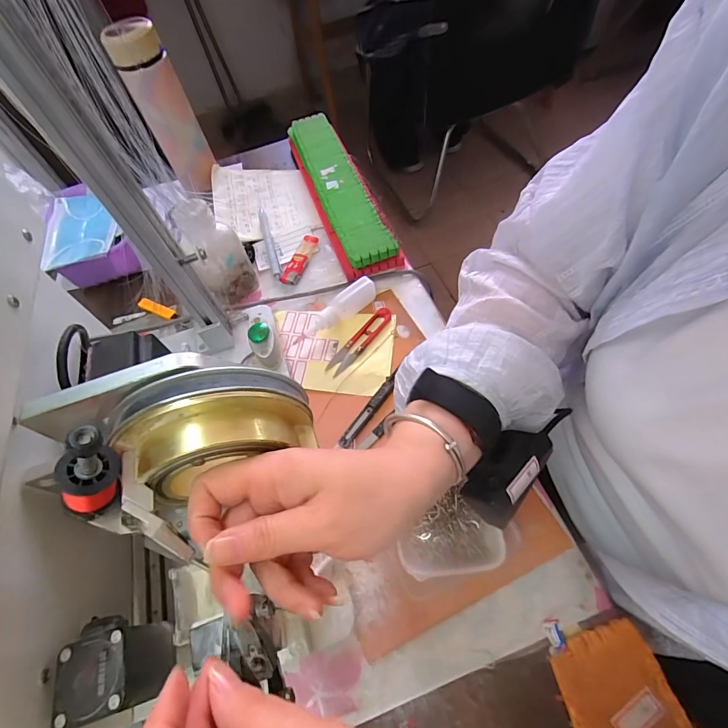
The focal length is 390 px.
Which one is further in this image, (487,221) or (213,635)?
(487,221)

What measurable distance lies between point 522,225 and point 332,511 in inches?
9.48

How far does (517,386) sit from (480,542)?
13.8cm

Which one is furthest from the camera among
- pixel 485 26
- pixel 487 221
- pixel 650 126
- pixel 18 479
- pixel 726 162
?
pixel 487 221

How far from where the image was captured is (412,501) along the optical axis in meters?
0.21

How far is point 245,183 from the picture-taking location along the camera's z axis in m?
0.59

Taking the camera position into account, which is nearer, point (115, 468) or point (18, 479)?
point (115, 468)

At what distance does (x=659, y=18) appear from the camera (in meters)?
1.61

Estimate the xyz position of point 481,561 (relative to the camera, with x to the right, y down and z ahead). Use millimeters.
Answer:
(89, 150, 305)

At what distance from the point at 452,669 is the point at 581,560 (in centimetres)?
13.2

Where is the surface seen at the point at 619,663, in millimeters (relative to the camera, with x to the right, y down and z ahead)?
(177, 208, 283)

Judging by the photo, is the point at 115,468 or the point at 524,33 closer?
the point at 115,468

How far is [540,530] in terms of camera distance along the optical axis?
333 mm

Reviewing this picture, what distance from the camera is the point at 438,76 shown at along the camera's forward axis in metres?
1.06

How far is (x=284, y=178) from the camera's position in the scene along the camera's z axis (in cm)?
61.2

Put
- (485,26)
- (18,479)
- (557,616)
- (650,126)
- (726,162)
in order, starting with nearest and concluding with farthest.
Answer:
(726,162) < (650,126) < (18,479) < (557,616) < (485,26)

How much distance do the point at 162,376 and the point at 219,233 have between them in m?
0.29

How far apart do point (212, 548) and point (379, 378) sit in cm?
26.2

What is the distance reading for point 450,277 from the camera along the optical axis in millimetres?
1443

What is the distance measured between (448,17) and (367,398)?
3.288 feet

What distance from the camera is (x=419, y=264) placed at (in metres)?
1.42

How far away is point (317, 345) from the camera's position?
17.85 inches

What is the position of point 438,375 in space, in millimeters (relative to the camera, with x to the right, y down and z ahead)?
(49, 7, 263)
